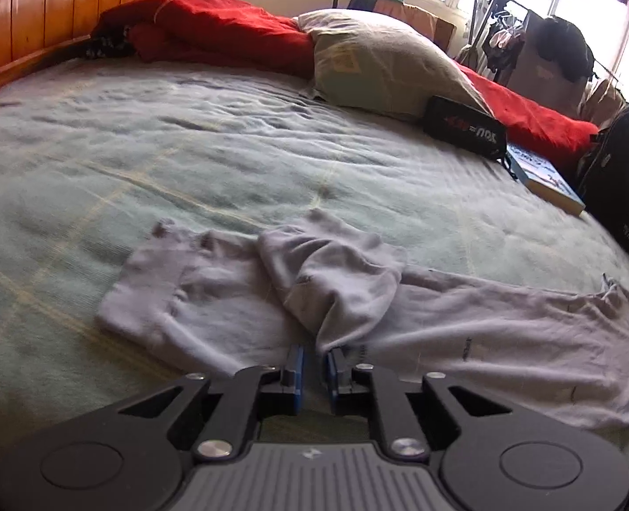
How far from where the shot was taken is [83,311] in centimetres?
15.8

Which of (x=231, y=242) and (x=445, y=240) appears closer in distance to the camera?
(x=231, y=242)

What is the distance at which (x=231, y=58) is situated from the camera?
678mm

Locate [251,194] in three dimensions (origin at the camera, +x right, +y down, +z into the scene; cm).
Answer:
(-5.5, -5.4, 28.4)

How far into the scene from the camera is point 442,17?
1.752 meters

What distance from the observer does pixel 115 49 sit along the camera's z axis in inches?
26.69

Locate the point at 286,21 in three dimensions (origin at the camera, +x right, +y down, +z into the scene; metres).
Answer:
(-0.085, -0.747, 0.854)

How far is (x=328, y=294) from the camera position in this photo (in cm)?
17.6

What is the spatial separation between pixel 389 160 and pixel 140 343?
15.31 inches

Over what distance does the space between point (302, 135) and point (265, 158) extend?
0.114 metres

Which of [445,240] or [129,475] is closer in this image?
[129,475]

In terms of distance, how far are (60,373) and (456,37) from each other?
94.36 inches

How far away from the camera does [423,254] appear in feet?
0.927

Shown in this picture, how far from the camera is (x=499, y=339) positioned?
0.219m

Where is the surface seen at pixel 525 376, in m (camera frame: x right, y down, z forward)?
(0.158, 0.087, 0.196)

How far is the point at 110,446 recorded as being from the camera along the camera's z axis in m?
0.052

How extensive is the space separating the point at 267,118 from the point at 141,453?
1.512 feet

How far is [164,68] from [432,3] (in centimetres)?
213.0

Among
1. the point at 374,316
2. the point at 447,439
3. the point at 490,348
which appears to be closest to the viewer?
the point at 447,439

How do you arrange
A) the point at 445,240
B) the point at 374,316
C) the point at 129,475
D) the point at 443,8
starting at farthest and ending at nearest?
the point at 443,8 → the point at 445,240 → the point at 374,316 → the point at 129,475

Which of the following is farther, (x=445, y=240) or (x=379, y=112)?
(x=379, y=112)

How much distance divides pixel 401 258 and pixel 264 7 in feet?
8.014

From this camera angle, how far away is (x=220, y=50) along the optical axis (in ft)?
2.200
